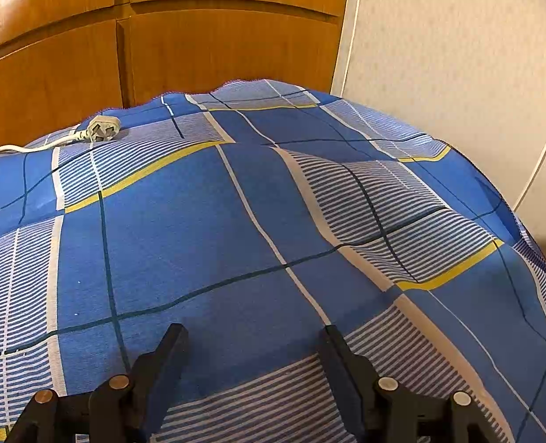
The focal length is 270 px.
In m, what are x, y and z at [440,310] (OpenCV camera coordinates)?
(0.093, 0.045, 0.123)

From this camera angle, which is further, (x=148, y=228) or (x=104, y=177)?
(x=104, y=177)

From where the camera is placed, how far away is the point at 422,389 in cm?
9.2

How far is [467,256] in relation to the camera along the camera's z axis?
0.167 metres

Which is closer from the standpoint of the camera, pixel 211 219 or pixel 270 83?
pixel 211 219

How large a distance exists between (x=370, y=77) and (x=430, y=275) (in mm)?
424

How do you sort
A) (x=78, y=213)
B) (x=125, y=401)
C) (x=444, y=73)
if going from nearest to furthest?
(x=125, y=401)
(x=78, y=213)
(x=444, y=73)

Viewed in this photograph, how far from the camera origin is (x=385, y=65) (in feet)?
1.321

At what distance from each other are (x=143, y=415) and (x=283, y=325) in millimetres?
81

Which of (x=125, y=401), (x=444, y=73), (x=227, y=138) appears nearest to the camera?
(x=125, y=401)

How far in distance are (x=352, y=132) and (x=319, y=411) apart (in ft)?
1.042

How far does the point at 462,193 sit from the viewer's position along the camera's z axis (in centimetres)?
27.0

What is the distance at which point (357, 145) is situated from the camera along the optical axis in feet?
0.999

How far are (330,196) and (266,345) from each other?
0.110 metres

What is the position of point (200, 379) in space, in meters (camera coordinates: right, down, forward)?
(-0.030, 0.066, 0.097)

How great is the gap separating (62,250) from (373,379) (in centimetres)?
18.4

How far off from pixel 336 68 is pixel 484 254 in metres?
0.477

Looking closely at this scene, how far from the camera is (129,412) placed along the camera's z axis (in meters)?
0.053

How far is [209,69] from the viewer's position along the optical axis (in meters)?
0.381

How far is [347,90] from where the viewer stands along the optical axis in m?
0.497

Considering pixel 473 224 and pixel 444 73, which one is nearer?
pixel 473 224

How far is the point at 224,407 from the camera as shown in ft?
0.292

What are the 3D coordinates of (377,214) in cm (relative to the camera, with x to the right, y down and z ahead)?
(7.3, -0.6, 18.0)
